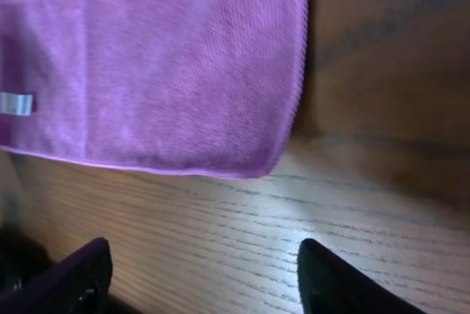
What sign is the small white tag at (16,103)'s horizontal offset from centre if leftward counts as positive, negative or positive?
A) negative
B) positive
B
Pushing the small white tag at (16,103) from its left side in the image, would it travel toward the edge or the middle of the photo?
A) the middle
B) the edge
A
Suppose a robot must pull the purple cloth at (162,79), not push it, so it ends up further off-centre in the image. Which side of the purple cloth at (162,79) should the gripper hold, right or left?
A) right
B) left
B
